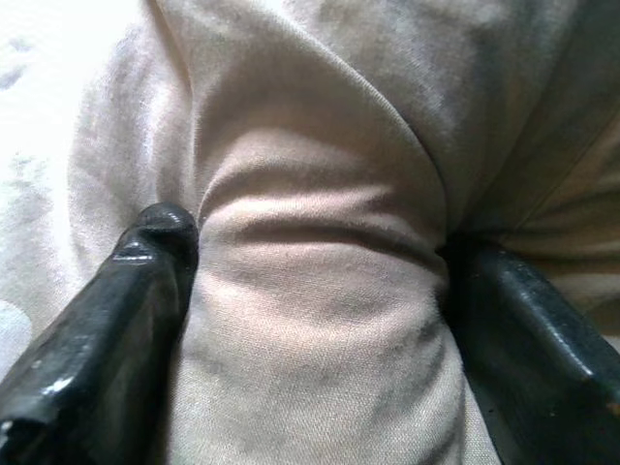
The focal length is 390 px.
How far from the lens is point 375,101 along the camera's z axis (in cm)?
6.1

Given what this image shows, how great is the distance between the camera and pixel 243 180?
0.230 ft

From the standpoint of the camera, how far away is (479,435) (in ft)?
0.22

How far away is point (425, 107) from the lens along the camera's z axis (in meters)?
0.06

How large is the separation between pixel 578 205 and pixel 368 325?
1.98 inches

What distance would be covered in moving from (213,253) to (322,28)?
0.04 metres

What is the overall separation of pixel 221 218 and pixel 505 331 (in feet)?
0.18

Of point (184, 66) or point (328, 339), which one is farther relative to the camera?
point (184, 66)

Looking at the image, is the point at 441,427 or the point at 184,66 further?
the point at 184,66

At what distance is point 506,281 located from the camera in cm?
7.1

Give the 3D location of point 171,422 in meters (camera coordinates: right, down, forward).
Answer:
(-0.023, 0.032, 0.065)

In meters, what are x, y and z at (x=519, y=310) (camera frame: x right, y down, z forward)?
(0.036, 0.014, 0.066)

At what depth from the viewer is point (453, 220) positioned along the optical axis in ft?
0.26

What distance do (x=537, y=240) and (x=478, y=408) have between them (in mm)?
37

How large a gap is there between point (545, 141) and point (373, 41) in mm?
39

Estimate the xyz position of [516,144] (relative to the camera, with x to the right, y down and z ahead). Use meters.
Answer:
(0.040, -0.017, 0.072)

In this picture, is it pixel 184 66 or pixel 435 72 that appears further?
pixel 184 66

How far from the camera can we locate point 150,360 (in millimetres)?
66

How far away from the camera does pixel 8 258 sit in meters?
0.10

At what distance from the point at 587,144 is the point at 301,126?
0.05 m

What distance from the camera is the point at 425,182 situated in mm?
68
